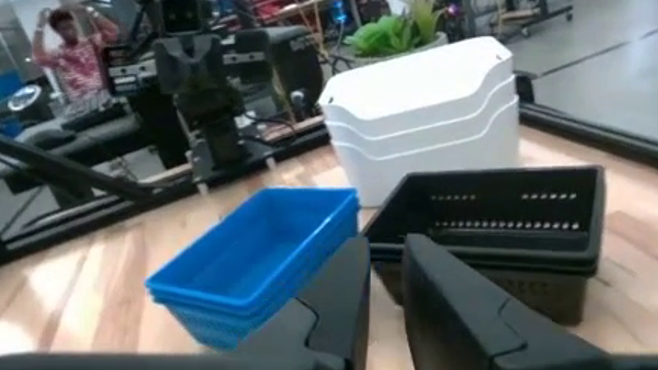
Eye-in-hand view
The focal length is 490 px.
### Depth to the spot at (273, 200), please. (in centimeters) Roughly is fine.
about 48 cm

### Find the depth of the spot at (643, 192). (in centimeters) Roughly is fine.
about 40 cm

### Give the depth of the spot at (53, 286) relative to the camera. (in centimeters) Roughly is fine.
about 56 cm

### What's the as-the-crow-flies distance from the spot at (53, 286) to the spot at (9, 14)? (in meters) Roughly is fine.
about 3.23 m

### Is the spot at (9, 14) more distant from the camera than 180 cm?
yep

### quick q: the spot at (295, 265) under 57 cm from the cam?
yep

